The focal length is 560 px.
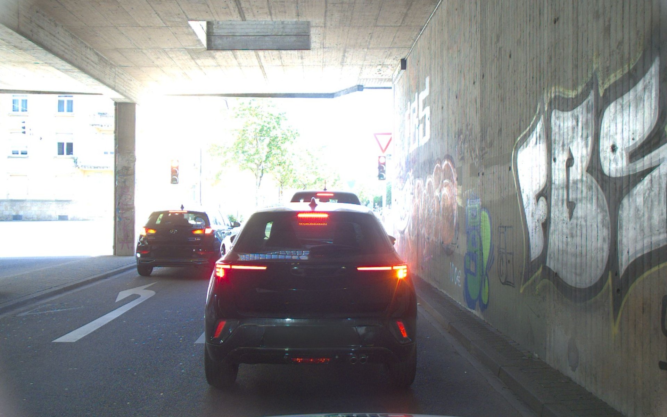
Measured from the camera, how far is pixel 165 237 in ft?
37.5

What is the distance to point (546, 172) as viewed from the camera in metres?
5.47

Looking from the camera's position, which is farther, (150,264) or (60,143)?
(60,143)

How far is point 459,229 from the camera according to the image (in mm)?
8633

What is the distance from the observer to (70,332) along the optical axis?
21.8 feet

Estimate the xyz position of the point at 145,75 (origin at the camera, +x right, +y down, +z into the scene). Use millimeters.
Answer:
(-5100, -3253, 14798)

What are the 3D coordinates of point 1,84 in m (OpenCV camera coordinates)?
(-5.25, -1.79, 8.74)

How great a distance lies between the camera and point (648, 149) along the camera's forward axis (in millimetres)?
3751

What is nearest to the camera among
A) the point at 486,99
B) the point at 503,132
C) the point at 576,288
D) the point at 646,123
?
the point at 646,123

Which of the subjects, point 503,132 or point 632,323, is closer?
point 632,323

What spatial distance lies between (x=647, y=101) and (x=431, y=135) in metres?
6.96

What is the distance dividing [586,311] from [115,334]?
5124 millimetres

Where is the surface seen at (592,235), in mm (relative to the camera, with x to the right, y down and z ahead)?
(2046, 236, 4529)

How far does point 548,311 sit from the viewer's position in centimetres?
540

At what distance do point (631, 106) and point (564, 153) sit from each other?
105 cm

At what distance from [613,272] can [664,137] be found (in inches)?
43.3

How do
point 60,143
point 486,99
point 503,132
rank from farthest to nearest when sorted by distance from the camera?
1. point 60,143
2. point 486,99
3. point 503,132

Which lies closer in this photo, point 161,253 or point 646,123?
point 646,123

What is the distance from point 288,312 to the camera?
4.24 meters

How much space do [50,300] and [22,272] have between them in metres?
4.37

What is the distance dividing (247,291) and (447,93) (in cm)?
621

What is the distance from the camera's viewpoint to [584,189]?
15.4ft

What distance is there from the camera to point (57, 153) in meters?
46.9
